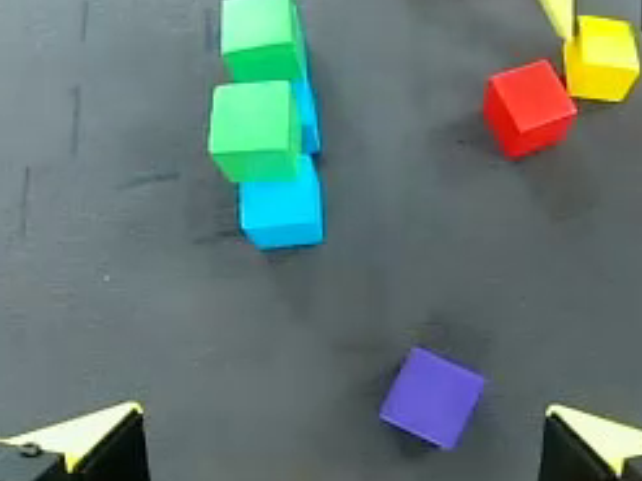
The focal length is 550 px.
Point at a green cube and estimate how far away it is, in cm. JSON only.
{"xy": [256, 113], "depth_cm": 20.2}
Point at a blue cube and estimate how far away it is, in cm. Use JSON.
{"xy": [279, 214], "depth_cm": 21.8}
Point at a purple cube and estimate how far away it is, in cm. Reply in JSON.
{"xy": [430, 404], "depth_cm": 18.9}
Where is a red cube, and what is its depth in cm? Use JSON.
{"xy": [528, 105], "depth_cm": 22.6}
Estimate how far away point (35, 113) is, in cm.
28.6
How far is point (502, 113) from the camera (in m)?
0.23
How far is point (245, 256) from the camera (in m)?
0.25
